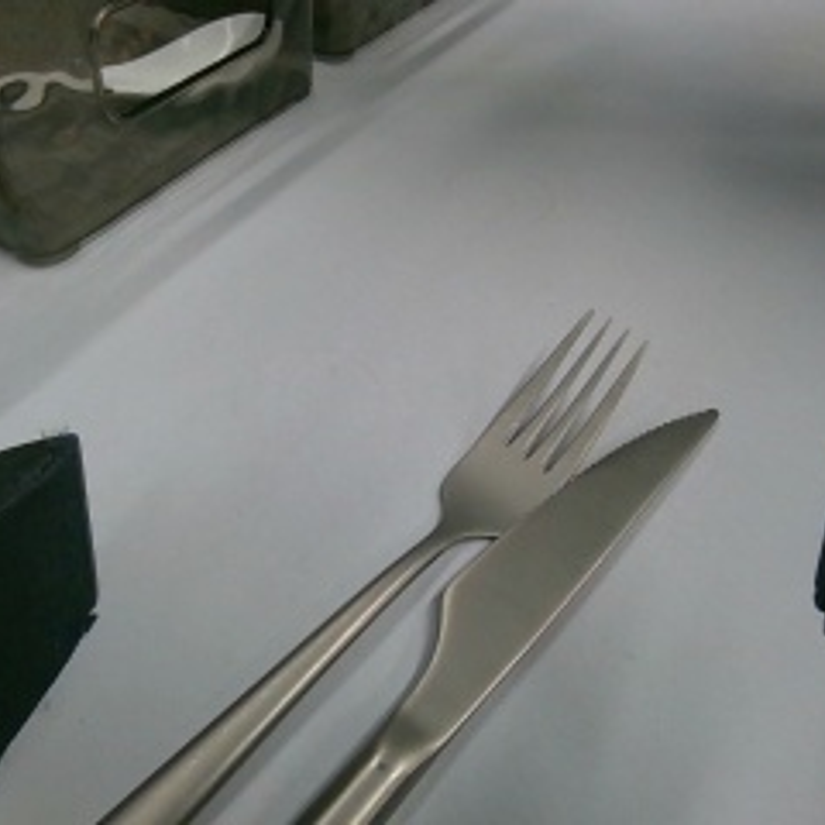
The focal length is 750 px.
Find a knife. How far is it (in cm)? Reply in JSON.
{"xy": [507, 596], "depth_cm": 15.7}
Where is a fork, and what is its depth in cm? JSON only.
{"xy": [524, 458], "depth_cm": 18.5}
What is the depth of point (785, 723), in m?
0.14
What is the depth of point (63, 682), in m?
0.14
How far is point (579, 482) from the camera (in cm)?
18.0
